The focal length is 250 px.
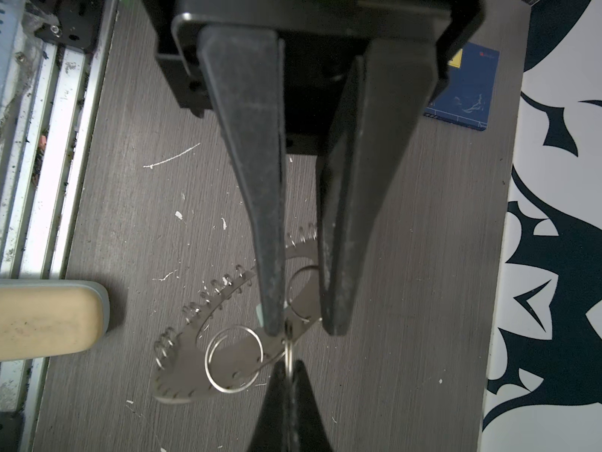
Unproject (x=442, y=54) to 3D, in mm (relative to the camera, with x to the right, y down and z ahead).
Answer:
(47, -53, 87)

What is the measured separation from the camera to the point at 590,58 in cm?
47.4

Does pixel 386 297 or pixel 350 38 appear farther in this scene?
pixel 386 297

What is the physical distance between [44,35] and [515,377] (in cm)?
87.2

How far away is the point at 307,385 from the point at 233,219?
30.2 cm

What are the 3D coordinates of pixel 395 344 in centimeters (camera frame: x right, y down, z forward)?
(16.0, 19.0, 43.8)

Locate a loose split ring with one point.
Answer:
(233,360)

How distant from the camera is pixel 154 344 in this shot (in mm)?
324

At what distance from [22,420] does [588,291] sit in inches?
31.79

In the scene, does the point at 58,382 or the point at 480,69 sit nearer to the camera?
the point at 58,382

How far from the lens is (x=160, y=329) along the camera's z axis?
0.327m

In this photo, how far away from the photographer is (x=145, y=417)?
319 millimetres

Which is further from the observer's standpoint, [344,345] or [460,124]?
[460,124]

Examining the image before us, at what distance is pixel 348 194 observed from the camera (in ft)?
0.242

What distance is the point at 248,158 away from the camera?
67mm

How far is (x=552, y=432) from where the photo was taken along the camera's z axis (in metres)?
0.431

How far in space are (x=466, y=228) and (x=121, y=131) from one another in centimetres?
58.1

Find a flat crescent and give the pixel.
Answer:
[182, 375]

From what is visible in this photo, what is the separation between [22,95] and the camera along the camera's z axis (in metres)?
0.283
